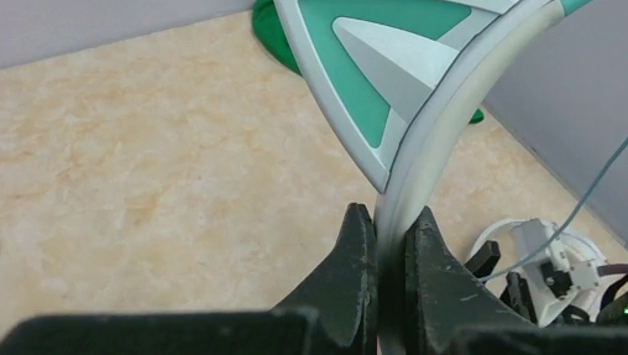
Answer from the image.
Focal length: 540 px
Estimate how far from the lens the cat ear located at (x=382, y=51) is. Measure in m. 0.113 m.
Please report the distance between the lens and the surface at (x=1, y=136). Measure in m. 0.639 m.
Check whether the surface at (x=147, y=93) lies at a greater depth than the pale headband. Yes.
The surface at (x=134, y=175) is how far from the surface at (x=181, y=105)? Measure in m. 0.121 m.
